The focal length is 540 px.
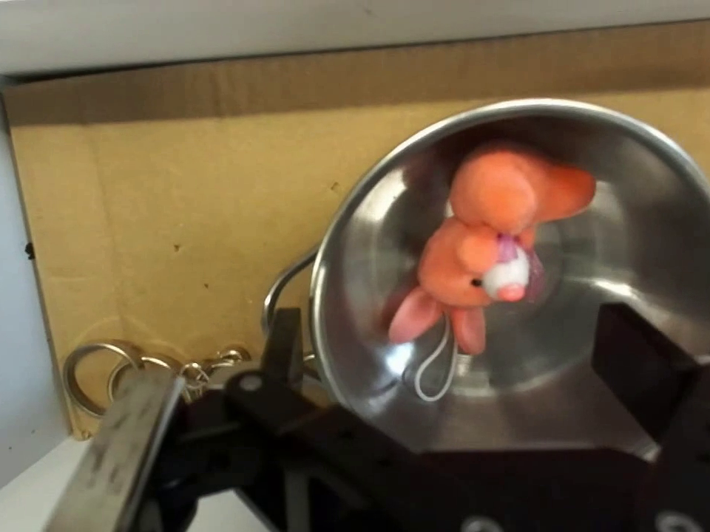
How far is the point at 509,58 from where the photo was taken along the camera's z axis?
0.191m

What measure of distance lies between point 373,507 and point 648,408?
0.082 metres

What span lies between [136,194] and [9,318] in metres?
0.066

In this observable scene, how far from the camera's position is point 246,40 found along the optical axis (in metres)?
0.181

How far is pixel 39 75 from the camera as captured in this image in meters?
0.212

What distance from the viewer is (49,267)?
0.219 metres

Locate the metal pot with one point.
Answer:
[599,385]

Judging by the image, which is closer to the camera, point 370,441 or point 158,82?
point 370,441

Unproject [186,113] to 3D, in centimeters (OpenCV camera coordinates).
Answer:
(-6.4, -5.8, 20.6)

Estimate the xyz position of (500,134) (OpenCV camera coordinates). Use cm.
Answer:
(4.7, -4.3, 17.6)

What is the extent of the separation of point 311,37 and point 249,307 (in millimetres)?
105

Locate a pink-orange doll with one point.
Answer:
(473, 274)

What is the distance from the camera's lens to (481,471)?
0.087 m

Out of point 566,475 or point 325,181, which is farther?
point 325,181

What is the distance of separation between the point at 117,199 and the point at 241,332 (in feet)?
0.234

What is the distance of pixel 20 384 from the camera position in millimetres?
210

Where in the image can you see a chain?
(159, 366)

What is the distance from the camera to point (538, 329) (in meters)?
0.207

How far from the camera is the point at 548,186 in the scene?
17.0cm
